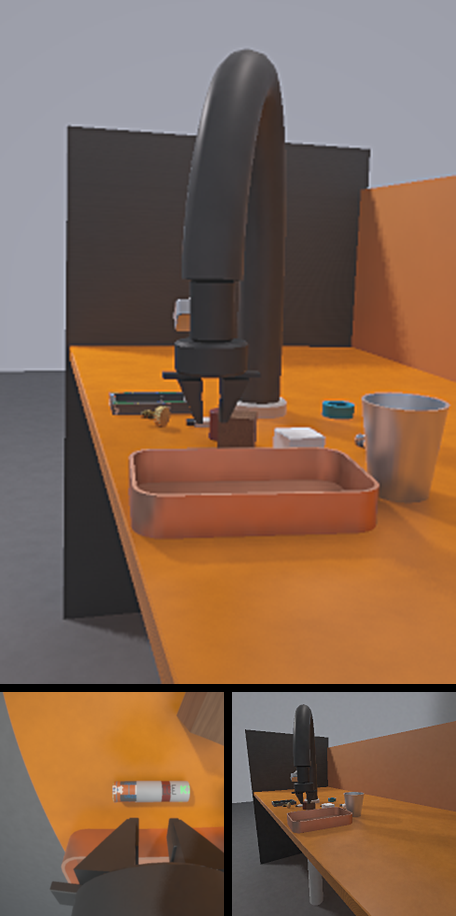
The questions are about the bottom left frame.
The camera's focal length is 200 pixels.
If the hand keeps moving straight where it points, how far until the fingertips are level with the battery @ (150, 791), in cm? 3.7
